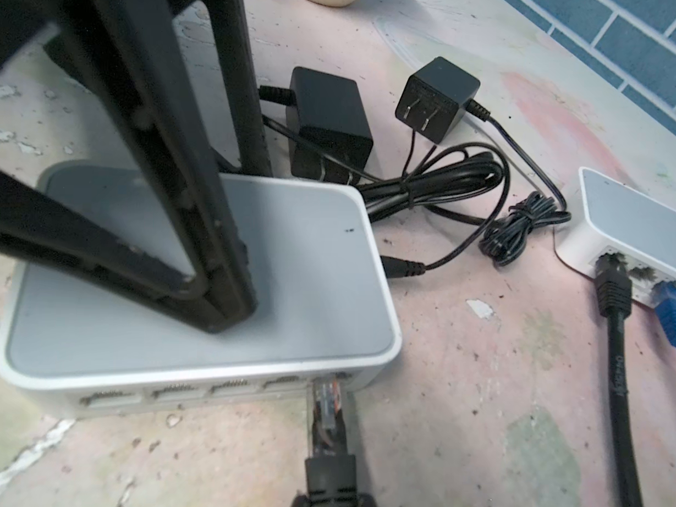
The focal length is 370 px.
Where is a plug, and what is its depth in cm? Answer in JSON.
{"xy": [439, 92], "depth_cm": 22.0}
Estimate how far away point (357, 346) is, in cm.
10.9
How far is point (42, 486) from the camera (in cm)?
9.0
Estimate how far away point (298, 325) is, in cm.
10.7
